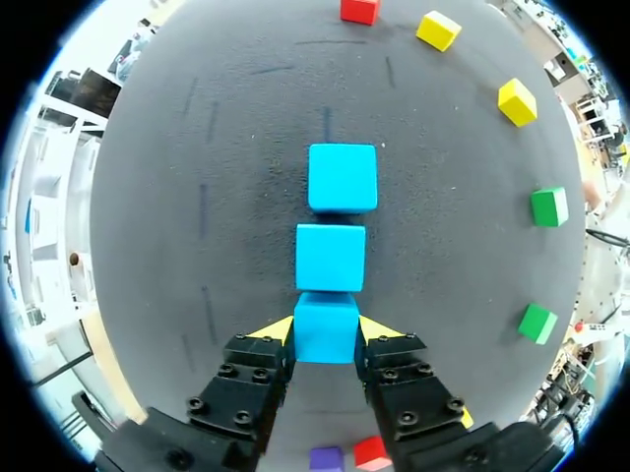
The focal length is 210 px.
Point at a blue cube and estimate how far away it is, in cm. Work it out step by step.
Position in the image: (342, 169)
Edges: (308, 178), (376, 178)
Apparent size = 376 - 308 = 68 px
Actual size ≈ 3.0 cm
Distance = focal length · actual size / apparent size = 210 · 3.0 / 68 = 9.3 cm
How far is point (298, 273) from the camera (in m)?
0.091
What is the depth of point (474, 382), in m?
0.122
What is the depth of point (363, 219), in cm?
11.8
